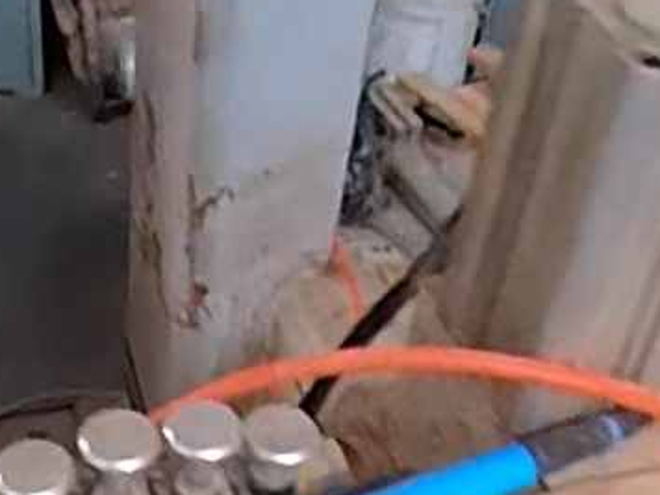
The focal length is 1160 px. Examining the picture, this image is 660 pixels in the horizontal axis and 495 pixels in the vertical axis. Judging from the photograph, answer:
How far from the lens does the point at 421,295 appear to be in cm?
40.1

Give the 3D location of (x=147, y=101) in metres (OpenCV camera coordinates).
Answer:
(-0.157, -0.125, 0.995)

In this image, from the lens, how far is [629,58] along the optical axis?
0.27m

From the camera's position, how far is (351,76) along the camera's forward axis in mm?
883

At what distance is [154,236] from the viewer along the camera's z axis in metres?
1.01

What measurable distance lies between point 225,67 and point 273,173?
0.11 m

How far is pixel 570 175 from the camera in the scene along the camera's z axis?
302mm

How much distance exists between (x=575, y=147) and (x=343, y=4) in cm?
56.2

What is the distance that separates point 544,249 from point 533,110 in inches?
1.48

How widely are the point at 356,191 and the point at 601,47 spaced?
741 mm

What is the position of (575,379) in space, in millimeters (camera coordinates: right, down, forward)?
(68, 37, 324)

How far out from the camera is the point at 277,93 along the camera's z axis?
2.862 feet

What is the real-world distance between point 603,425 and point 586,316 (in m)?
0.04

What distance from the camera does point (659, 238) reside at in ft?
1.01

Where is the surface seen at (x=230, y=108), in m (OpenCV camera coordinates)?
(-0.074, -0.103, 0.869)

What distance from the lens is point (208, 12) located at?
82.1cm

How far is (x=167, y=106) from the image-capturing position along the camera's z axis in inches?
36.48
